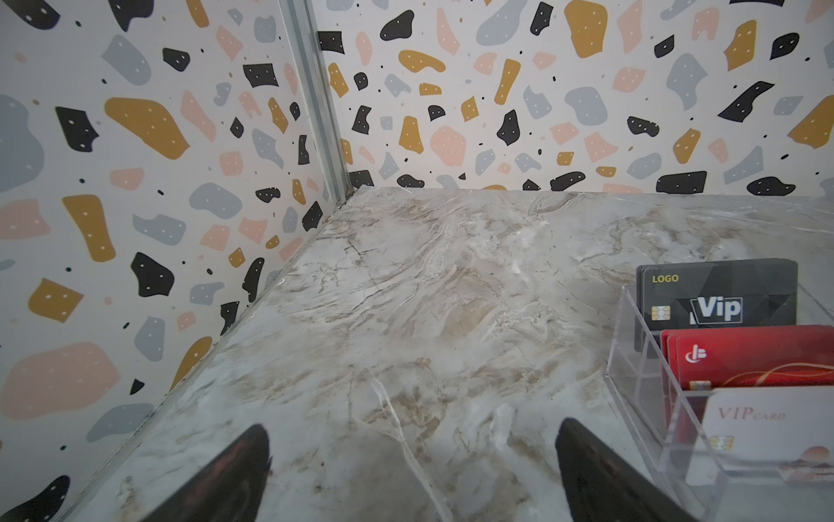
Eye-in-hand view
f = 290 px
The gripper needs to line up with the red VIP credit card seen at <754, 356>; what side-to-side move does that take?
Right: 0.19 meters.
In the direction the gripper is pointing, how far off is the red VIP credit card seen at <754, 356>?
0.06 meters.
